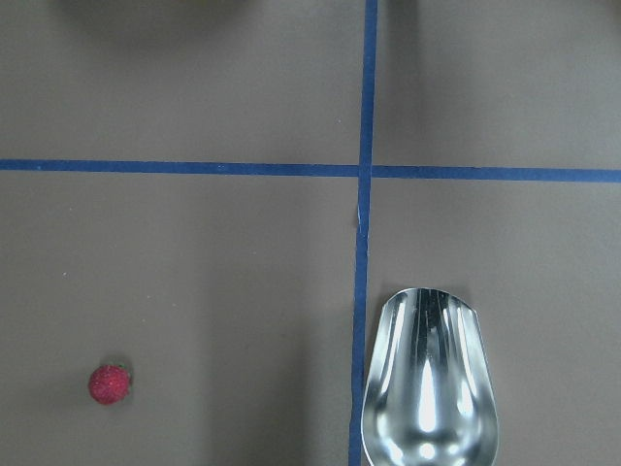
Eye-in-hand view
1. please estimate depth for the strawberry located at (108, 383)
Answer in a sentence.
The depth of the strawberry located at (108, 383) is 0.362 metres.
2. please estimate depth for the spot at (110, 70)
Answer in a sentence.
The depth of the spot at (110, 70) is 0.393 metres.
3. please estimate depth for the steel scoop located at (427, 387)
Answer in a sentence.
The depth of the steel scoop located at (427, 387) is 0.339 metres.
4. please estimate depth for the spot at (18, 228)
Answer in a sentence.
The depth of the spot at (18, 228) is 0.398 metres.
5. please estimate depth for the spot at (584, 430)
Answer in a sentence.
The depth of the spot at (584, 430) is 0.347 metres.
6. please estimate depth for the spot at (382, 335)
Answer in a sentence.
The depth of the spot at (382, 335) is 0.353 metres.
